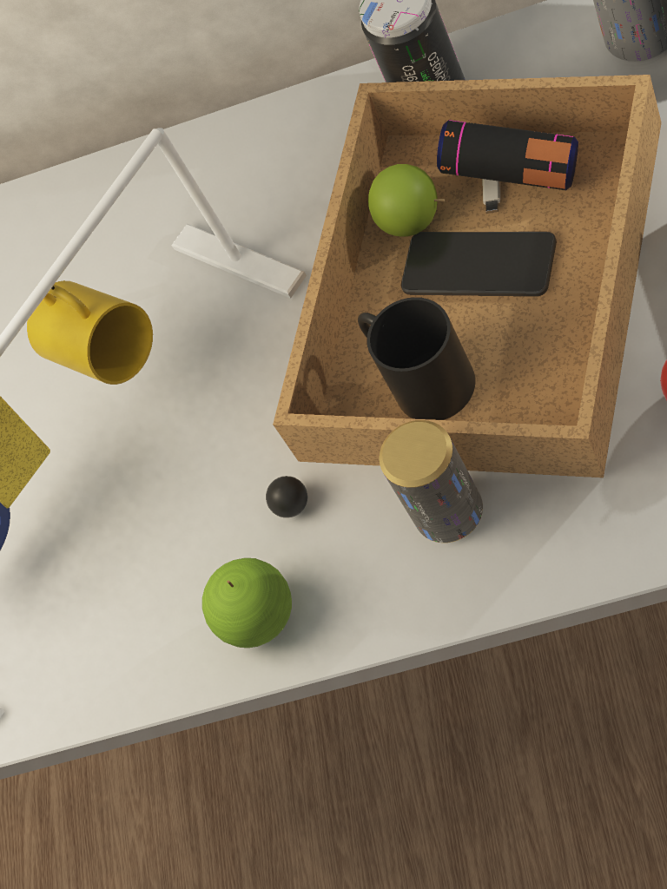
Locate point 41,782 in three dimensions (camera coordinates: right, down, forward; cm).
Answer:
(-40.4, 46.8, 246.6)

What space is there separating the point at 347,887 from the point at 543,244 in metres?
0.93

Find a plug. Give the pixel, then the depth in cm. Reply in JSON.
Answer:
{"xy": [491, 195], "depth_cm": 179.2}

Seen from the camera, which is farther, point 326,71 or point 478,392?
point 326,71

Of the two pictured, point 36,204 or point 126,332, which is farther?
point 36,204

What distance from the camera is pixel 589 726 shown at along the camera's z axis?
2.26 meters

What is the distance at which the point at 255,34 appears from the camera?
196.4 centimetres

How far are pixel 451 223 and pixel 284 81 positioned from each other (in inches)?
13.65

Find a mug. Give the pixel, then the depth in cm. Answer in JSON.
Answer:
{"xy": [413, 345], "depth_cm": 171.5}

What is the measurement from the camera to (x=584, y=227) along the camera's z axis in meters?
1.75

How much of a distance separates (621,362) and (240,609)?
1.391 feet

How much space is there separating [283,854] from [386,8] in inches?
43.71

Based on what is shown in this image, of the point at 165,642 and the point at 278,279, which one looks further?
the point at 278,279

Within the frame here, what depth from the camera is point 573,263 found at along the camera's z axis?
1734 mm

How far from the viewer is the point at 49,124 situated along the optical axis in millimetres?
2037

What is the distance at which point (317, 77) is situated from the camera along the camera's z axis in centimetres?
195.7

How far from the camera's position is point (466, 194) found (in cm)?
181.3

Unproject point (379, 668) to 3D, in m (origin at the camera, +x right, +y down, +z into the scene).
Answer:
(0.042, 0.201, 1.604)

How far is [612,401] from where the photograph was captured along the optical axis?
1.64 metres
